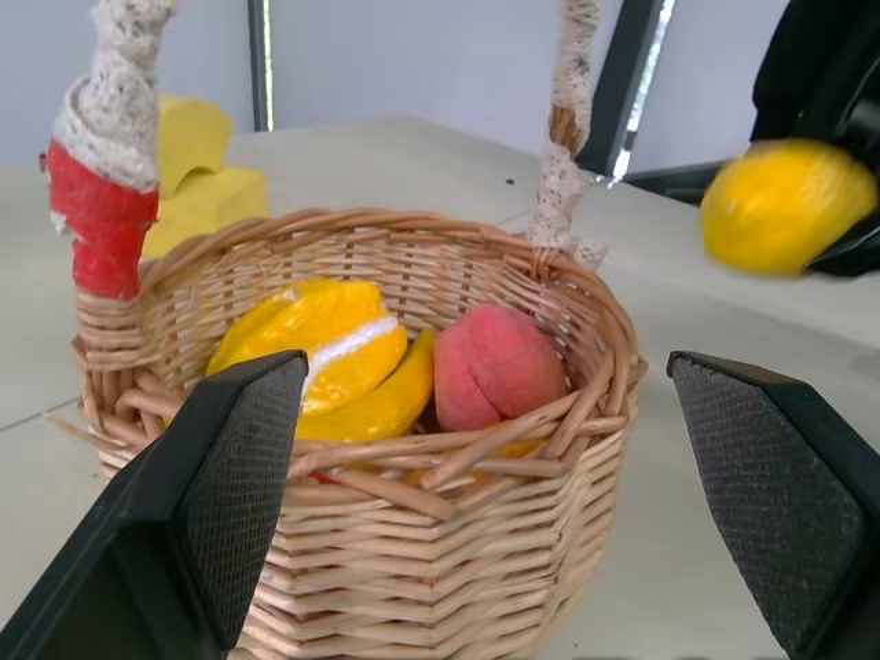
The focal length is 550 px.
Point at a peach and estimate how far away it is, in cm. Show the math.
Pixel: (498, 367)
Edges: (435, 381), (551, 345)
Span in the image = √((551 − 435)² + (381 − 345)²) = 121 px
Physical span ≈ 5.5 cm
Distance from the camera = focal length × physical span ÷ span in the image = 550 × 5.5 ÷ 121 = 25.0 cm
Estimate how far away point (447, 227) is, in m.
0.28
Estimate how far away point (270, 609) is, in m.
0.15
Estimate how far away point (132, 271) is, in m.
0.14
